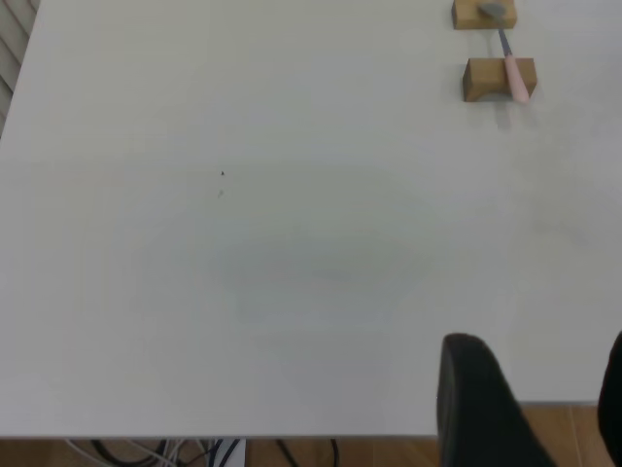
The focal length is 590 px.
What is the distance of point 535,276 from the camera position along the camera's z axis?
19.91 inches

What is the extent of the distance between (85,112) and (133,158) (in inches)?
3.02

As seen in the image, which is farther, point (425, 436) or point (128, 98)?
point (128, 98)

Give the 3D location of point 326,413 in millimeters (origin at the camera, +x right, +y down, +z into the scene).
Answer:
(7, 134, 464)

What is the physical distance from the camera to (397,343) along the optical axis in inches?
19.11

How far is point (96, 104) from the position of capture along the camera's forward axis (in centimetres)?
59.6

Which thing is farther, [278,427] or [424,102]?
[424,102]

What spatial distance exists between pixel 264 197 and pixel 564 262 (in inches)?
10.51

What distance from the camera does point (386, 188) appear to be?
546 mm

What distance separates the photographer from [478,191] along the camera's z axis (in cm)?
54.2

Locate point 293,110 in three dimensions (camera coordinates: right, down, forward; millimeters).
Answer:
(-23, -128, 586)

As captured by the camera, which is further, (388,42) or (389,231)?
(388,42)

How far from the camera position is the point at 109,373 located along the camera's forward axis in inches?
18.98

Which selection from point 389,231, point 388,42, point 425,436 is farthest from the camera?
point 388,42

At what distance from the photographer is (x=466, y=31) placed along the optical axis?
621mm

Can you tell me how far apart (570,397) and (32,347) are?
431 millimetres

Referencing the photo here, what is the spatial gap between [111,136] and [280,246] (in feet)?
0.670

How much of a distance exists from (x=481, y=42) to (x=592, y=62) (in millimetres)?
110

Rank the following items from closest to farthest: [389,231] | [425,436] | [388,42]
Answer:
[425,436] → [389,231] → [388,42]

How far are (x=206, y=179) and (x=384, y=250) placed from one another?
17.9 cm

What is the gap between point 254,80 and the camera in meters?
0.603

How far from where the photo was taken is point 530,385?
1.537ft

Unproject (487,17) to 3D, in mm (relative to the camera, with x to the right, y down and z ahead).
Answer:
(174, -228, 616)
